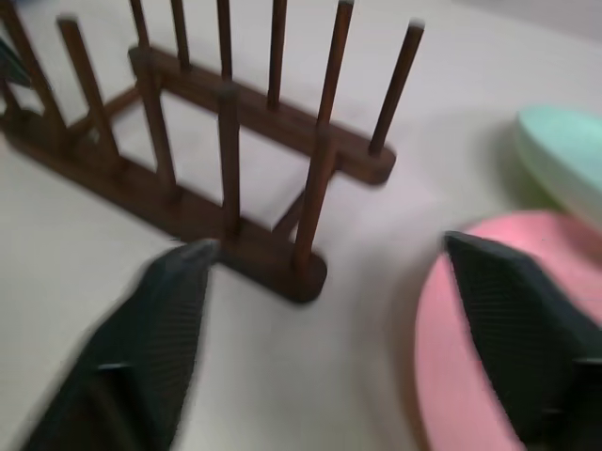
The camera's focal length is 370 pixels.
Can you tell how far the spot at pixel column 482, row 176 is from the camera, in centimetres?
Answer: ~26.1 centimetres.
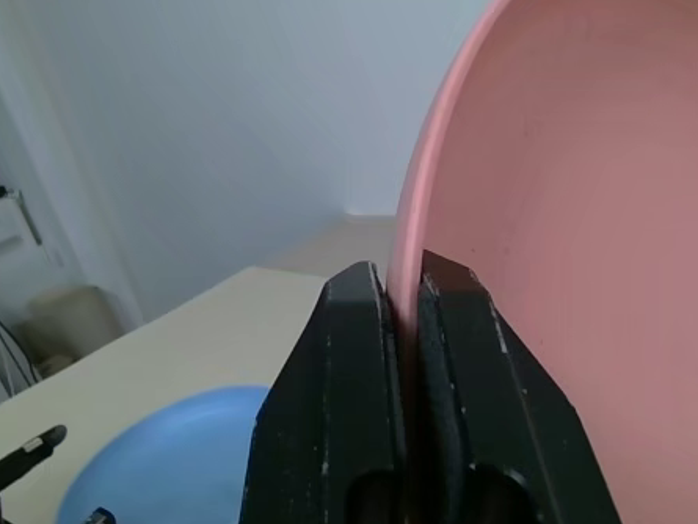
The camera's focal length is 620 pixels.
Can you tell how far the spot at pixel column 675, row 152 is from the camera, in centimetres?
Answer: ~16.0 centimetres.
